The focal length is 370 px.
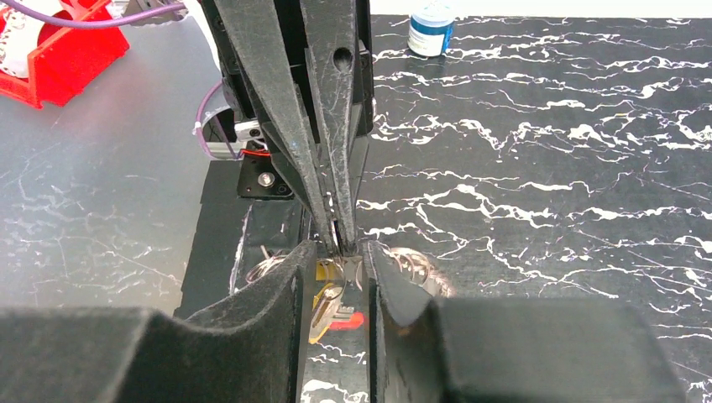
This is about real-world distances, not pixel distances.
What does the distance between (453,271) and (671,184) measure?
302 mm

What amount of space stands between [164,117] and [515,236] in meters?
0.482

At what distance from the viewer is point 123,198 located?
438mm

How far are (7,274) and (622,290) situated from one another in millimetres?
657

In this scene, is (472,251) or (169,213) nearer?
(472,251)

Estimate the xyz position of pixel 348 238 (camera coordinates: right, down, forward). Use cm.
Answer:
(-0.4, 1.4, 15.1)

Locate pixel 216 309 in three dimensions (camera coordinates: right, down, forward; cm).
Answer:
(-3.1, 2.3, 7.9)

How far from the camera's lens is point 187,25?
0.610 m

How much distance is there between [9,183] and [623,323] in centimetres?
62.5

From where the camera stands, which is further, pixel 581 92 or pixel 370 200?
pixel 581 92

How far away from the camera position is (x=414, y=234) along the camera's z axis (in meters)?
0.409

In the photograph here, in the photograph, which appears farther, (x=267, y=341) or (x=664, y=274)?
(x=664, y=274)

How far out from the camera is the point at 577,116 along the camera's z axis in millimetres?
497

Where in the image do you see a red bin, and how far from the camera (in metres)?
(59, 50), 0.482 metres

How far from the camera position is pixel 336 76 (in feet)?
0.476

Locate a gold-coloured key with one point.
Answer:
[324, 310]

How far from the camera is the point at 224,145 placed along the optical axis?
1.554 ft

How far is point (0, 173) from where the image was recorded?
18.16 inches

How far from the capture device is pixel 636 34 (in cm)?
58.4
